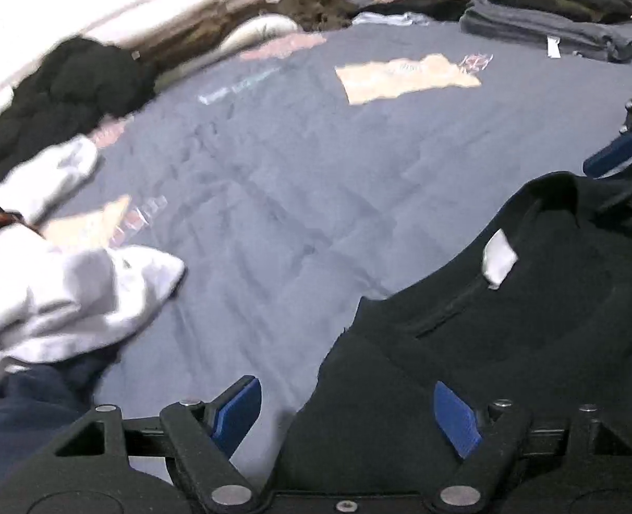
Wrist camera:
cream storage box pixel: Not found
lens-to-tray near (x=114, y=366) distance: Not found
depth of the blue-grey quilt near (x=315, y=174): 34.8 cm
